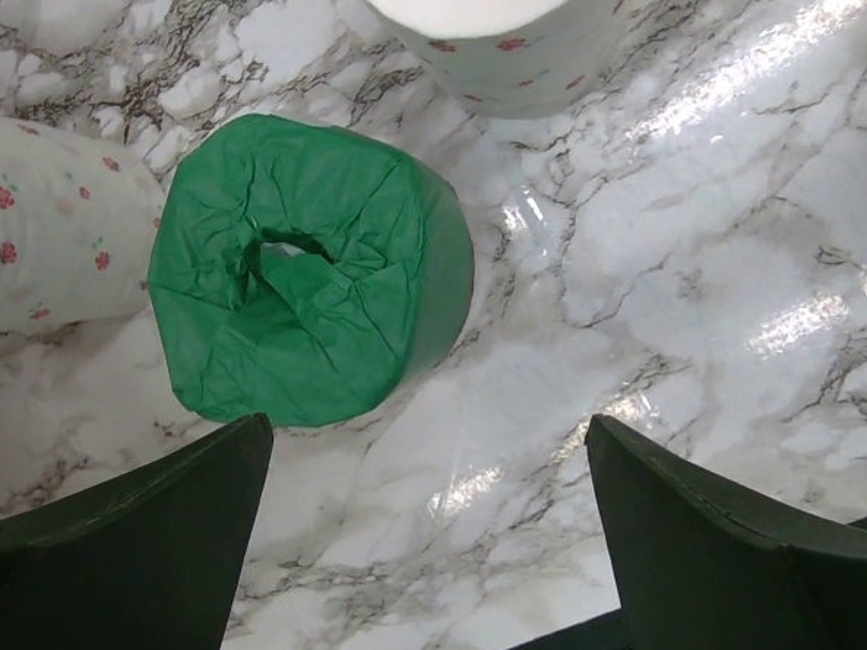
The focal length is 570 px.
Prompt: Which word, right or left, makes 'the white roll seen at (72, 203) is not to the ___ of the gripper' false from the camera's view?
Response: left

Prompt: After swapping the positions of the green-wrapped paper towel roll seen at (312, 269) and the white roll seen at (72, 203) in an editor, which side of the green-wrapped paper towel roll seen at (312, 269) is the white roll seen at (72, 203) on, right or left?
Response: right

